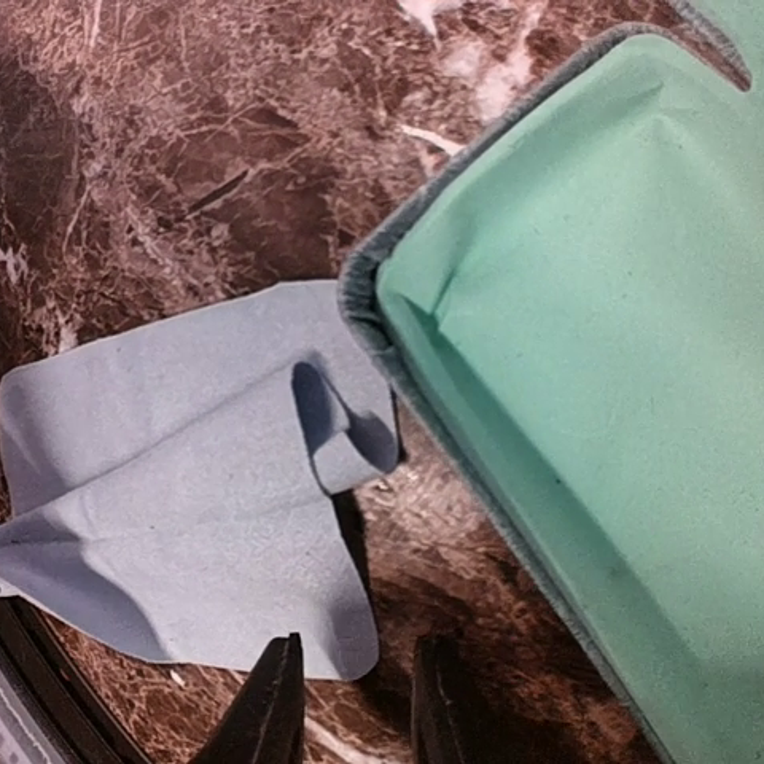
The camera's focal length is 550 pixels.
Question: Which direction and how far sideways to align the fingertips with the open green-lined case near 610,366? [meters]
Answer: 0.039 meters to the right.

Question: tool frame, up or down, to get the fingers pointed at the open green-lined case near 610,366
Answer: Up.

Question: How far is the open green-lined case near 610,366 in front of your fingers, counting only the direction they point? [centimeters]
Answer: Approximately 1.0 centimeters.

